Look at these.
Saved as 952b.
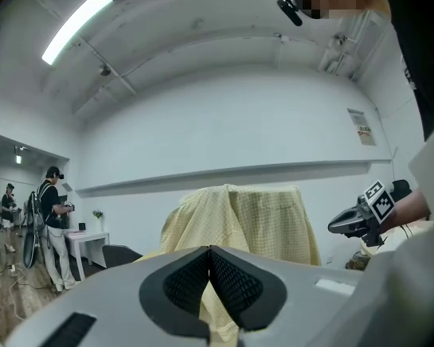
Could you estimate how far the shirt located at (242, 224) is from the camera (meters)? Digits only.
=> 0.2
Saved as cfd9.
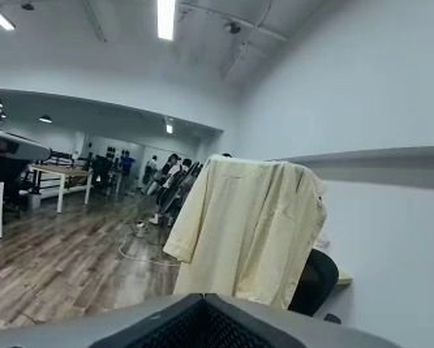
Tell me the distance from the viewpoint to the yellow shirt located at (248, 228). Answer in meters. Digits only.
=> 0.4
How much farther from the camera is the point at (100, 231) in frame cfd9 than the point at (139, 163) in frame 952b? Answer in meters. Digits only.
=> 1.4
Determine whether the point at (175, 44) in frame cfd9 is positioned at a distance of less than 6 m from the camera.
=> Yes
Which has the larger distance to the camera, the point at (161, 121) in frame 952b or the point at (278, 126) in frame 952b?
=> point at (161, 121) in frame 952b
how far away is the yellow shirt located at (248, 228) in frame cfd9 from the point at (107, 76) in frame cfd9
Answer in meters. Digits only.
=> 4.1
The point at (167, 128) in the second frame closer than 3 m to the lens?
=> No
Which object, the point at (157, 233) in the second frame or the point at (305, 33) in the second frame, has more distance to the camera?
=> point at (157, 233) in the second frame
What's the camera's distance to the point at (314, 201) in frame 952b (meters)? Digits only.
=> 1.0
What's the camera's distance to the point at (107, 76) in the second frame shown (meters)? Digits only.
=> 3.3
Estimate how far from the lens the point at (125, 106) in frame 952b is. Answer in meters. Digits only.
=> 1.7
